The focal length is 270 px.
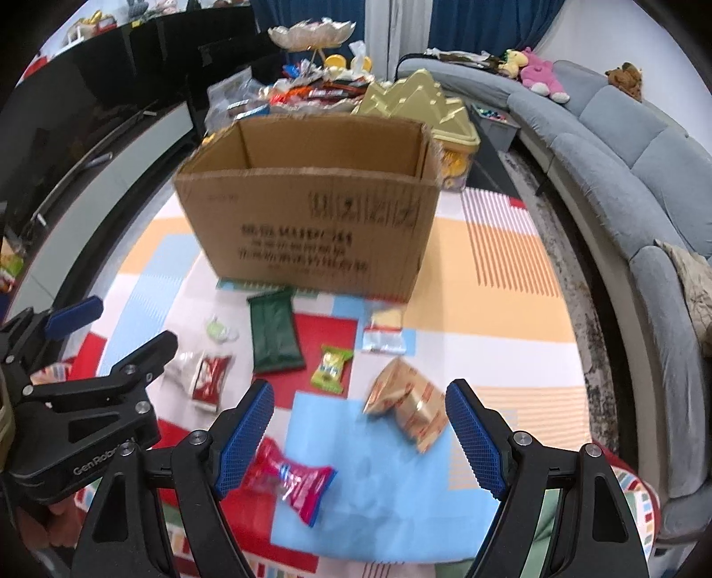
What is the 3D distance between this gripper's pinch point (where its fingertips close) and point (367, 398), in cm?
13.1

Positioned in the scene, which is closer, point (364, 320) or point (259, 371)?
point (259, 371)

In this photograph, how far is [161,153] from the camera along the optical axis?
3.497 ft

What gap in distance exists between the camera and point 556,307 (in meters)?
0.307

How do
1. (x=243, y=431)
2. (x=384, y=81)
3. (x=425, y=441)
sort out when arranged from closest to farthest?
1. (x=243, y=431)
2. (x=425, y=441)
3. (x=384, y=81)

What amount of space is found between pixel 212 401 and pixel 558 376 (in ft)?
1.251

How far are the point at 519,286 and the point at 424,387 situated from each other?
0.210m

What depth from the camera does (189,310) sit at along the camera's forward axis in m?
0.297

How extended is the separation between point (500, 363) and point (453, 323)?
0.071 meters

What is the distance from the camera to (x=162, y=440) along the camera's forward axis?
0.696 feet

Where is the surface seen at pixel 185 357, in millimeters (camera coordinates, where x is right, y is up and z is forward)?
(-182, -53, 243)

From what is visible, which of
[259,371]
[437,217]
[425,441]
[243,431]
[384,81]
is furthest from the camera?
[384,81]

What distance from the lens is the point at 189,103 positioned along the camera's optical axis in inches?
43.38

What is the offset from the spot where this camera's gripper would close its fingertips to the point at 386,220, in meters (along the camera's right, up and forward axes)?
(0.019, 0.103, 0.075)

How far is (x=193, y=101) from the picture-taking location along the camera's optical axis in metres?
1.158

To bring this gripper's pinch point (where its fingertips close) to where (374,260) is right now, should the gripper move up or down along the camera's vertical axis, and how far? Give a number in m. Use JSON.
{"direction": "up", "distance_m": 0.078}

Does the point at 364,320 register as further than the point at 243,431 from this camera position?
Yes

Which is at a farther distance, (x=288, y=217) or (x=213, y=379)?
(x=213, y=379)

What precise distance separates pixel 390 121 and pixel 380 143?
3.1cm

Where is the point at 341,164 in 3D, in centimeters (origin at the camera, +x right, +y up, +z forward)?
(-2.3, 17.9, 31.3)

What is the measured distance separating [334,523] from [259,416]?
0.564 ft

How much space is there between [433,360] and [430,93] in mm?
377

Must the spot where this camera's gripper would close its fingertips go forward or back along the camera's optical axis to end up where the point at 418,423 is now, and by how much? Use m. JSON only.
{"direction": "forward", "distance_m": 0.075}

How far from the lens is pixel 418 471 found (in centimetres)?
21.3

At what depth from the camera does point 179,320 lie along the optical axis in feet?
0.948

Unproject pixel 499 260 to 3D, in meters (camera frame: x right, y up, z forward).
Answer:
(0.196, 0.064, 0.346)

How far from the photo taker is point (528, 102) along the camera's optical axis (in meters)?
1.021
